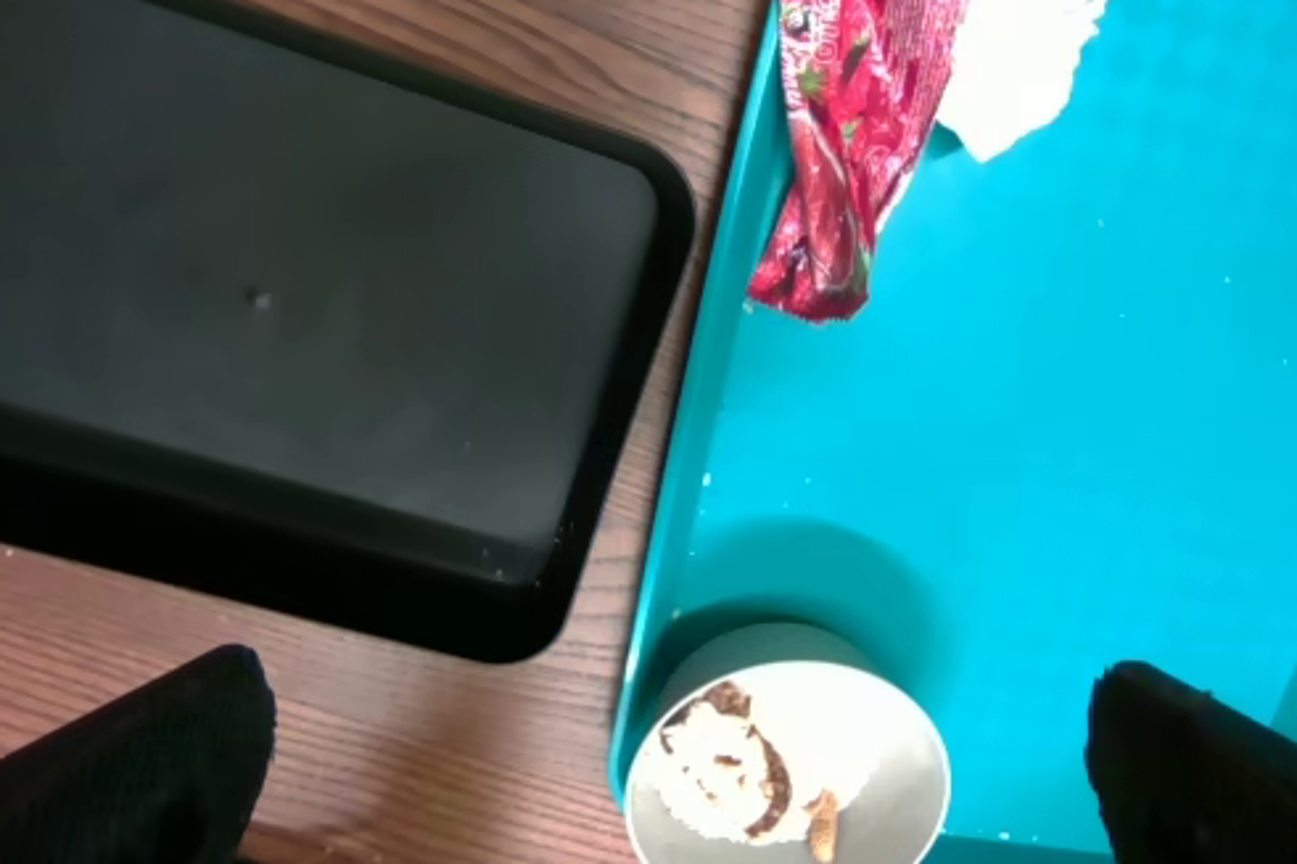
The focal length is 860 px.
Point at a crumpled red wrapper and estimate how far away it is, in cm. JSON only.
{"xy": [836, 128], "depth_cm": 27.0}
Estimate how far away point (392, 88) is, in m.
0.281
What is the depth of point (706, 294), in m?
0.295
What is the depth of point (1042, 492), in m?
0.338
